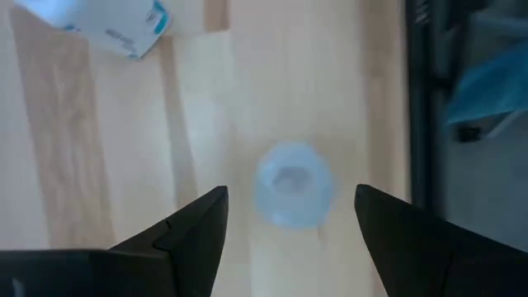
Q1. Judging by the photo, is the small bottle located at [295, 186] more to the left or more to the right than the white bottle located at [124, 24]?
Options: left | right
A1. right

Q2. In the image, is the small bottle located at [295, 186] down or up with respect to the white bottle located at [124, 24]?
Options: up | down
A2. down

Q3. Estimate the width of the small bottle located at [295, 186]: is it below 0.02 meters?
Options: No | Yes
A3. No

